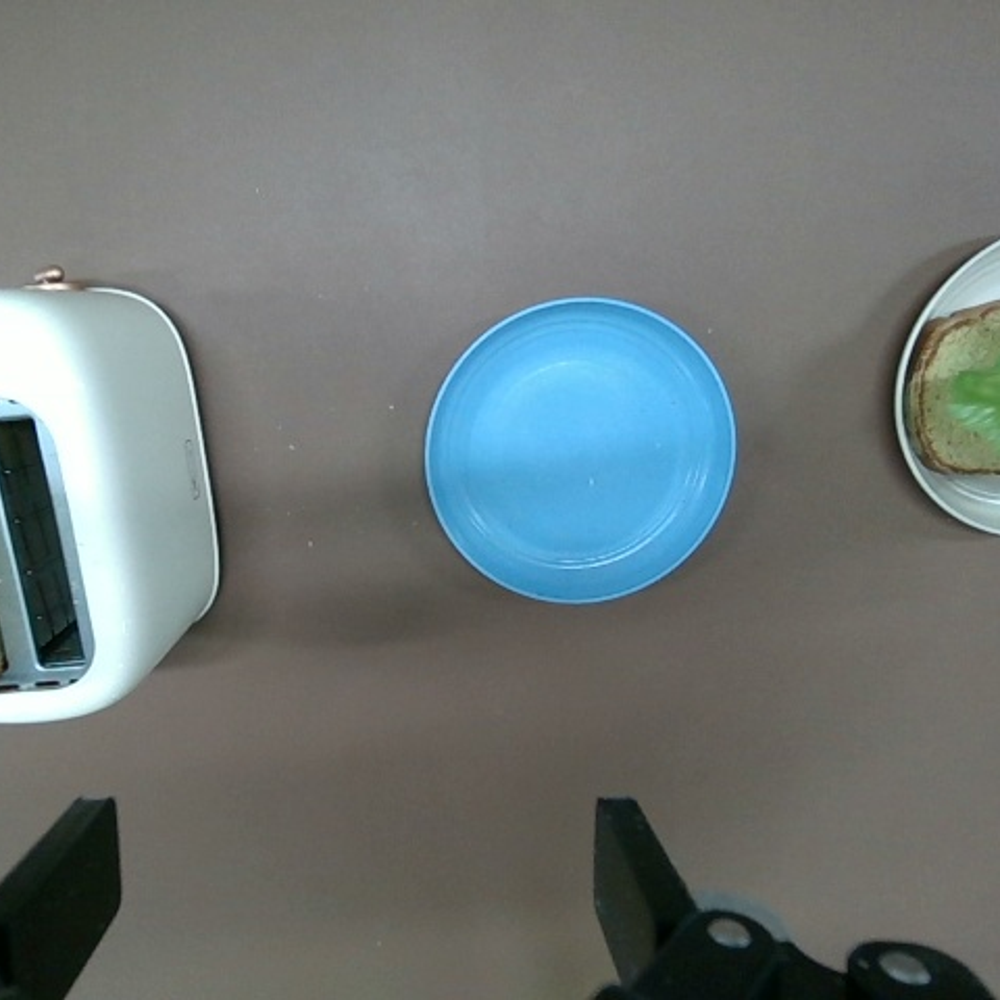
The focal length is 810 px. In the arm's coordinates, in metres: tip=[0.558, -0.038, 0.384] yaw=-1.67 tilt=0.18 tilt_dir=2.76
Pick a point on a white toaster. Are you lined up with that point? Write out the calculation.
White toaster: pixel (132, 480)
Spot straight below the gripper: (422, 457)
Error right in the picture ≈ -0.145 m
Error up in the picture ≈ 0.013 m (measured in the arm's xy plane; from this camera angle, the point appears below the landing spot)
Picture right, in the arm's axes = (cos(yaw), sin(yaw)) = (cos(-1.67), sin(-1.67)) = (-0.099, -0.995)
Picture up, in the arm's axes = (-sin(yaw), cos(yaw)) = (0.995, -0.099)
Move = error right × picture right + error up × picture up = -0.145 × (-0.099, -0.995) + 0.013 × (0.995, -0.099) = (0.027, 0.143) m
Target = tip + move = (0.558, -0.038) + (0.027, 0.143) = (0.585, 0.105) m
Distance to move = √(0.027² + 0.143²) = 0.146 m
Lined up (within 0.02 m)? 0.146 ≥ 0.02, so no
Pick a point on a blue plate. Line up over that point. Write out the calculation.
Blue plate: pixel (582, 448)
Spot straight below the gripper: (422, 457)
Error right in the picture ≈ 0.104 m
Error up in the picture ≈ 0.000 m
Picture right, in the arm's axes = (cos(yaw), sin(yaw)) = (cos(-1.67), sin(-1.67)) = (-0.099, -0.995)
Picture up, in the arm's axes = (-sin(yaw), cos(yaw)) = (0.995, -0.099)
Move = error right × picture right + error up × picture up = 0.104 × (-0.099, -0.995) + 0.000 × (0.995, -0.099) = (-0.010, -0.103) m
Target = tip + move = (0.558, -0.038) + (-0.010, -0.103) = (0.548, -0.141) m
Distance to move = √((-0.010)² + (-0.103)²) = 0.103 m
Lined up before moving (within 0.02 m)? 0.103 ≥ 0.02, so no
